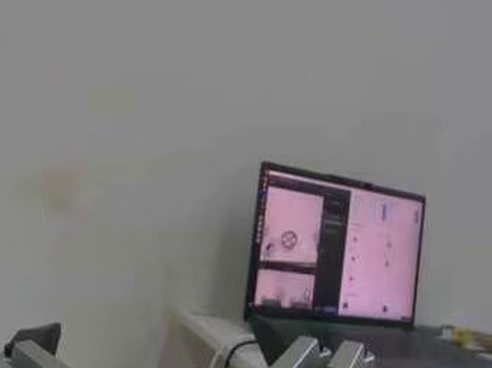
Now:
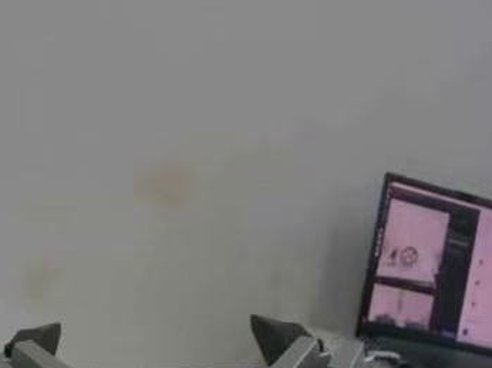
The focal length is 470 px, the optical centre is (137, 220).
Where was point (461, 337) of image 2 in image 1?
[342, 310]
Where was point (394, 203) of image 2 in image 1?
[271, 191]
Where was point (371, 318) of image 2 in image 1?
[258, 302]
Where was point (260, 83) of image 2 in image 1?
[138, 82]
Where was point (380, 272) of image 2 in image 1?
[263, 257]
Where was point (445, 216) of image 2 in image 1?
[319, 199]
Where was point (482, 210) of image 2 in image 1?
[353, 191]
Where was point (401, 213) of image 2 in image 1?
[279, 200]
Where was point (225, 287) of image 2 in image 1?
[120, 286]
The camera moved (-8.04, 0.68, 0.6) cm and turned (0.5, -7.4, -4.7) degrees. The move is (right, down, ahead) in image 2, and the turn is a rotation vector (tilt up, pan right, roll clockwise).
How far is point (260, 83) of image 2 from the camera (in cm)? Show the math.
Match in image 1: (138, 82)
Lens distortion: small
With the camera's turn undone = (138, 82) rotated by (-0.5, 7.4, 4.7) degrees = (210, 88)
Parallax in x = 210 - 260 = -50 px
Pixels from centre = 210 - 137 = 73 px
Depth = (focal length * move right - pixels from centre * move ahead) / parallax = (470 * (-8.04) - 73 * 0.6) / (-50) = (-3778.8 - 43.8) / (-50) = -3822.6 / (-50) = 76.5 cm
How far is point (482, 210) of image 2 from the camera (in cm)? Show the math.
Match in image 1: (353, 191)
Lens distortion: too large to triangulate
Depth by eye: about 74.9 cm
